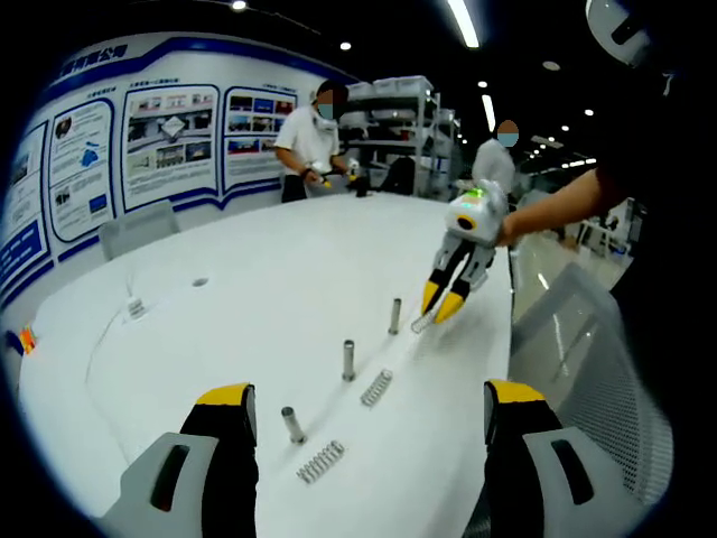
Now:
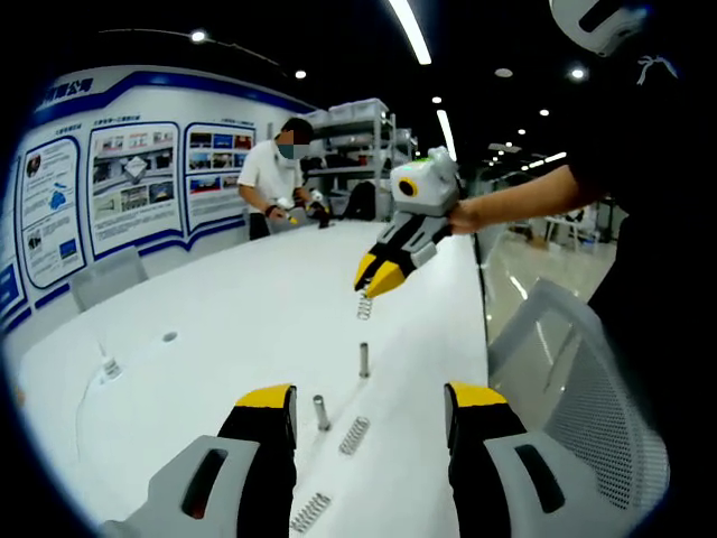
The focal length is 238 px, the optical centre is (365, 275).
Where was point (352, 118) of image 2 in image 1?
[396, 92]
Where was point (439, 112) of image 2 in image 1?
[484, 97]
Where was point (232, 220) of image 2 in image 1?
[268, 182]
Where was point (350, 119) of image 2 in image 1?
[394, 93]
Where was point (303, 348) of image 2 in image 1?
[334, 301]
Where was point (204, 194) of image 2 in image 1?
[241, 155]
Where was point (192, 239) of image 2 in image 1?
[226, 198]
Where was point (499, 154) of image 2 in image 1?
[540, 147]
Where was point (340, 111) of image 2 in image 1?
[384, 85]
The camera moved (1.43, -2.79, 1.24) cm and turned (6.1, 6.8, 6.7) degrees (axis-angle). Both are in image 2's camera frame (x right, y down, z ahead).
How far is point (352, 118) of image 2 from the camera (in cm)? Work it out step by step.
Match in image 1: (396, 92)
Lens distortion: too large to triangulate
Depth by eye ≈ 209.0 cm
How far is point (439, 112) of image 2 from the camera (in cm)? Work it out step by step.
Match in image 1: (484, 97)
Lens distortion: too large to triangulate
Depth by eye ≈ 358.5 cm
